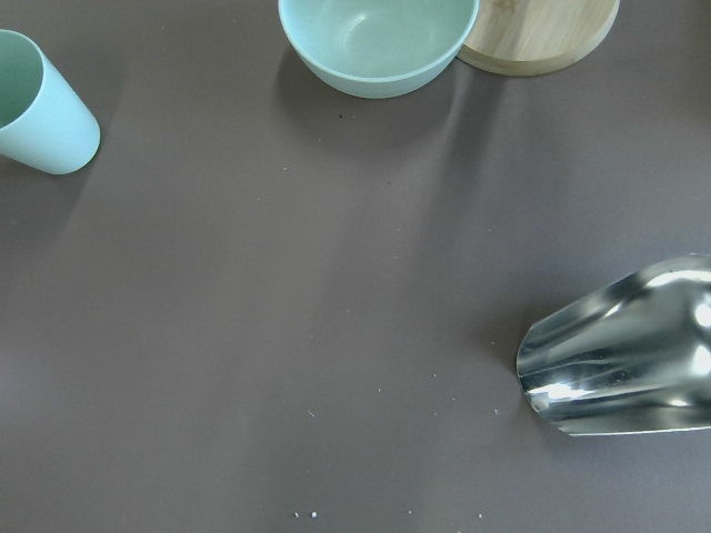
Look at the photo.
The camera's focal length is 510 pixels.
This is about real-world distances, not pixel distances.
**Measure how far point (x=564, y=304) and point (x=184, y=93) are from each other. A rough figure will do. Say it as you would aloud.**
Thirty-two centimetres.

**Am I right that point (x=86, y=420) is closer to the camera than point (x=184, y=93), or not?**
Yes.

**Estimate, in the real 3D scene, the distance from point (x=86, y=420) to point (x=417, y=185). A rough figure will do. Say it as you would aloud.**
Twenty-eight centimetres.

